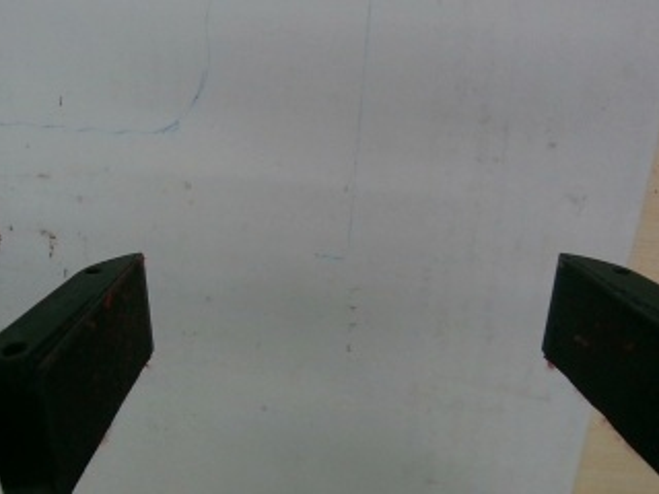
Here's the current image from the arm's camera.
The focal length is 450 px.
the spot at pixel column 513, row 81 observed depth:
18.6 centimetres.
the spot at pixel column 77, row 305 compared to the spot at pixel column 394, row 231, nearer:
The spot at pixel column 77, row 305.
viewer distance to the spot at pixel column 596, row 381:
8.3 centimetres.
